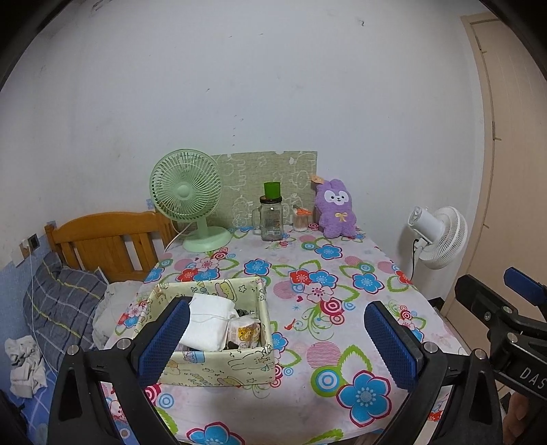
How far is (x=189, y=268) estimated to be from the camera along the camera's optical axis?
55.9 cm

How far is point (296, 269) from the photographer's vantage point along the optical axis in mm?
540

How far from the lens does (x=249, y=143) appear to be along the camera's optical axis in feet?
2.262

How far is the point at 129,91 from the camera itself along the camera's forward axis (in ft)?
1.712

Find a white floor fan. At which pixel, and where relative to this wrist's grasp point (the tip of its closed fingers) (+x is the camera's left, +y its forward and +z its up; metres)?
(437, 236), offset (-0.669, 0.553, 0.047)

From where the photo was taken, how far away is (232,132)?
26.23 inches

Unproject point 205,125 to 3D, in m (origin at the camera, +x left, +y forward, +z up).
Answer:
(0.251, 0.642, 0.406)

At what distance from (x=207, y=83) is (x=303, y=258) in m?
0.689

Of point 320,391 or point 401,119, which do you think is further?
point 401,119

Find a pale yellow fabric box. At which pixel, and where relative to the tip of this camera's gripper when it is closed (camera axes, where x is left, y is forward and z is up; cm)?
[218, 359], offset (6.6, 8.1, -10.5)

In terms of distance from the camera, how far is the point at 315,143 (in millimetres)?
704

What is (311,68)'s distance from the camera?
0.571m

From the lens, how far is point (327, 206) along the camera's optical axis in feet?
2.300

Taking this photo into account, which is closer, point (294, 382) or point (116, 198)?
point (294, 382)

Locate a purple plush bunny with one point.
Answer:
[335, 208]

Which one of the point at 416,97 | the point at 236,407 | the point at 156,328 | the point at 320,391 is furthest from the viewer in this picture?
the point at 416,97

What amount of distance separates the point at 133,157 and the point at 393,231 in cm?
117.8

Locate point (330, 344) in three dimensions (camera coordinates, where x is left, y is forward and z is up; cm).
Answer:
(-9.6, 32.5, -18.2)

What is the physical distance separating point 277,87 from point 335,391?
0.843 meters

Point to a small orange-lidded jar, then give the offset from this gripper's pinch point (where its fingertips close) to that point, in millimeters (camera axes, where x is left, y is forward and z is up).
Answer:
[300, 220], offset (-89, 613, 101)

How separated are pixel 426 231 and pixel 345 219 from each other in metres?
0.378

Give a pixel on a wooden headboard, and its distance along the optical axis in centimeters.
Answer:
(102,239), 74.6 centimeters

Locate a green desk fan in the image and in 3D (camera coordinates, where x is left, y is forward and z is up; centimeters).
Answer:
[188, 201], at (23.7, 53.2, 10.2)
